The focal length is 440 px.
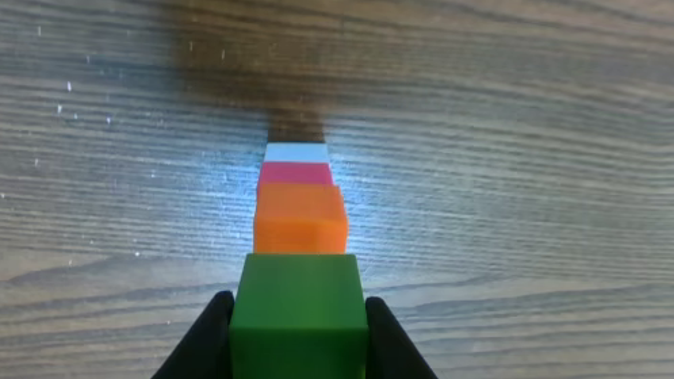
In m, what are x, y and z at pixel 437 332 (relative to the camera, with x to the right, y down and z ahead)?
(0.051, 0.073, 0.234)

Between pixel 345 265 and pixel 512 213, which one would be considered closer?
pixel 345 265

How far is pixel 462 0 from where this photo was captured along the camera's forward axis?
17.5 centimetres

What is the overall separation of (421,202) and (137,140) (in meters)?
0.128

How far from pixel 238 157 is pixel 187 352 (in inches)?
5.05

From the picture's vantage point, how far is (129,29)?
0.165m

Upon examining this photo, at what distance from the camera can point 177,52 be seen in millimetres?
170

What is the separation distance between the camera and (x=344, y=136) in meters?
0.190

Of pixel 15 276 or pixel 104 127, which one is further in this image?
pixel 15 276

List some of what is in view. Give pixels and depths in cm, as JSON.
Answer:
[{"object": "orange cube", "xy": [301, 219], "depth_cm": 11.8}, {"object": "wooden table", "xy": [30, 98], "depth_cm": 17.0}, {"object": "pale cube", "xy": [295, 152], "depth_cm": 17.4}, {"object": "green cube", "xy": [298, 290], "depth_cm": 8.8}]

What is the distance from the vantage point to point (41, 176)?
182 millimetres

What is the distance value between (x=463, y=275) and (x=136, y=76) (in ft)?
0.573

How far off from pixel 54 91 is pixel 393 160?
14.4cm

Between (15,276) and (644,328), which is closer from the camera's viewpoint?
(15,276)

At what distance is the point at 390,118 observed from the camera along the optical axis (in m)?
0.190

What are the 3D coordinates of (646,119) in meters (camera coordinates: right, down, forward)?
(0.133, -0.030, 0.202)

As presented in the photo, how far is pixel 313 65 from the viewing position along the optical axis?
0.585 ft

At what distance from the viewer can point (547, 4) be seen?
179mm
